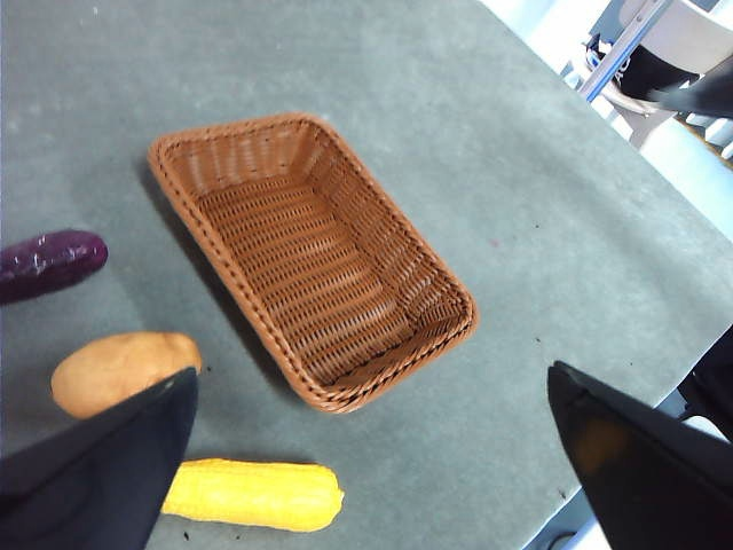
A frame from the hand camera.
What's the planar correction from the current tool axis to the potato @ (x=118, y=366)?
16.7 centimetres to the left; 10.3 centimetres down
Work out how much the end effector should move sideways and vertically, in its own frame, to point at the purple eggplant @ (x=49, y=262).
24.3 centimetres to the left; 5.6 centimetres down
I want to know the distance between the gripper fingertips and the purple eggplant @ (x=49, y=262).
35.7 centimetres
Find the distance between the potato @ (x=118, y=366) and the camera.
34.1 centimetres
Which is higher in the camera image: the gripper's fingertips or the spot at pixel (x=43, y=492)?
the gripper's fingertips
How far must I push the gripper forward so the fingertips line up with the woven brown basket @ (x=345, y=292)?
35.4 centimetres
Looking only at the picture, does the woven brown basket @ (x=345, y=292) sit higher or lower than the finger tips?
higher
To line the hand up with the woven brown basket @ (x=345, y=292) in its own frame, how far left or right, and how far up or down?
2.9 centimetres to the left; 12.1 centimetres down
